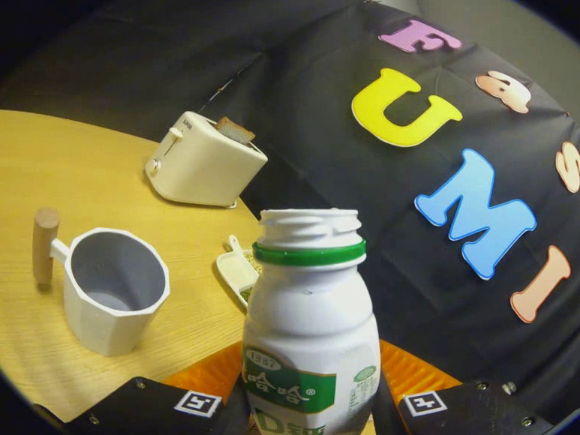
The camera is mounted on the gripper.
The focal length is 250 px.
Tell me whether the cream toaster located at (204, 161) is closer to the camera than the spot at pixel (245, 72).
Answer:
Yes.
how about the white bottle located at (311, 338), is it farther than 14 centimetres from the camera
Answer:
No.
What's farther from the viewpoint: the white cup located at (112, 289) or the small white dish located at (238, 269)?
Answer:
The small white dish.
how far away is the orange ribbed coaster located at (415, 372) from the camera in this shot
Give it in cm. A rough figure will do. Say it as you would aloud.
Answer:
Eight centimetres.
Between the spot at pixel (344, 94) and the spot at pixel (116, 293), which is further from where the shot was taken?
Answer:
The spot at pixel (344, 94).
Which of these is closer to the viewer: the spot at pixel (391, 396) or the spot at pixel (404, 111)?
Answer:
The spot at pixel (391, 396).
